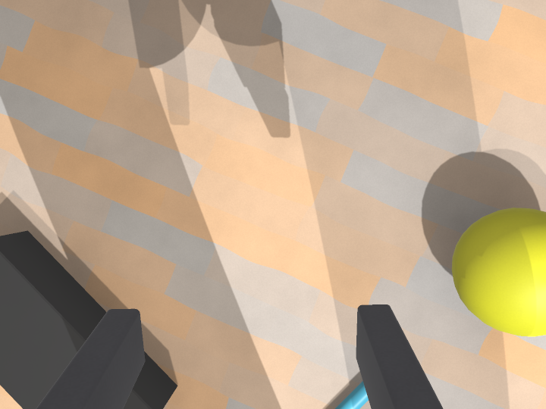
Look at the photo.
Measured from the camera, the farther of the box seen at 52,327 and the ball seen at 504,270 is the box.
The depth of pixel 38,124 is 28.5 cm.
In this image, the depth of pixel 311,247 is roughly 27.4 cm.
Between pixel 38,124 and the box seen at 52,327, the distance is 12.7 cm.
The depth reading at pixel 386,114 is 26.5 cm.
